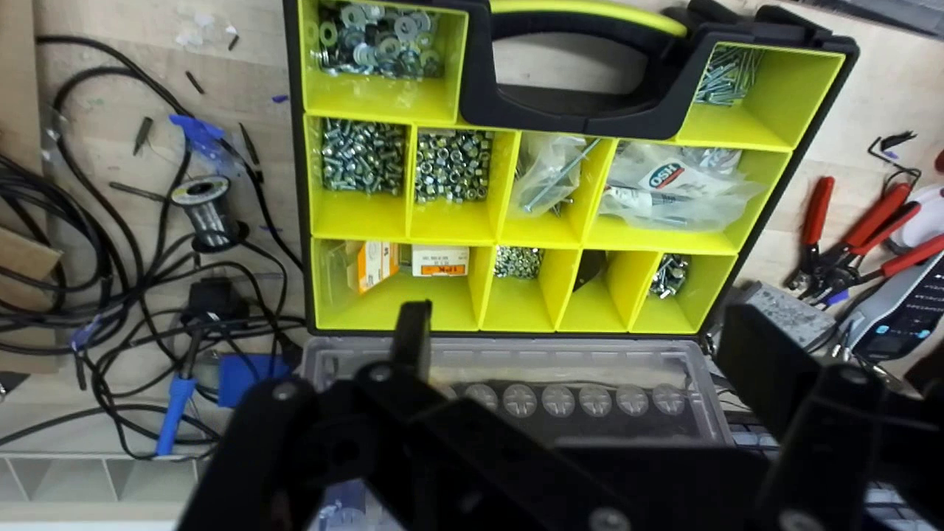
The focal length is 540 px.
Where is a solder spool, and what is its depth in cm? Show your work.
Position in the image: (198, 196)
Edges: (196, 179), (224, 250)
Size in the image = √((224 - 196)² + (250 - 179)²) = 76 px
Physical size ≈ 7.0 cm
Depth = focal length · physical size / size in the image = 540 · 7.0 / 76 = 49.7 cm
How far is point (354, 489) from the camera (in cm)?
47.1
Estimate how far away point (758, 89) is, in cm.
49.9
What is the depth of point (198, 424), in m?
0.677
